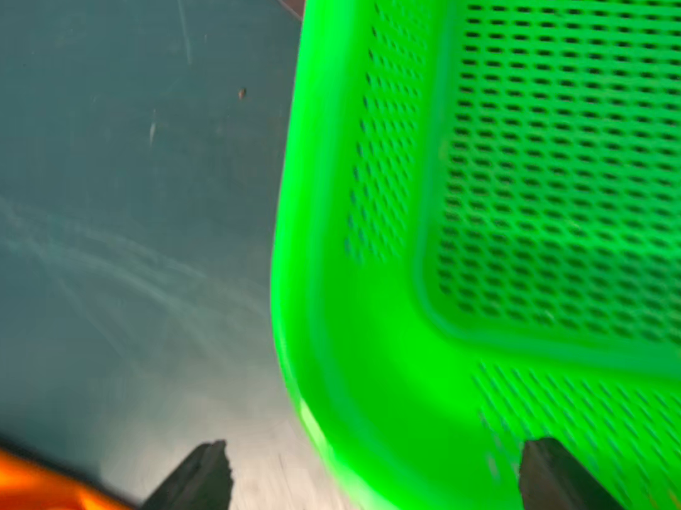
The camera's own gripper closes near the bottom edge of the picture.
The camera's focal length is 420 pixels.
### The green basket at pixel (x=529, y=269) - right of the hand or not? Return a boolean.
True

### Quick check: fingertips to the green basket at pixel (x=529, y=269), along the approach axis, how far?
About 111 mm.

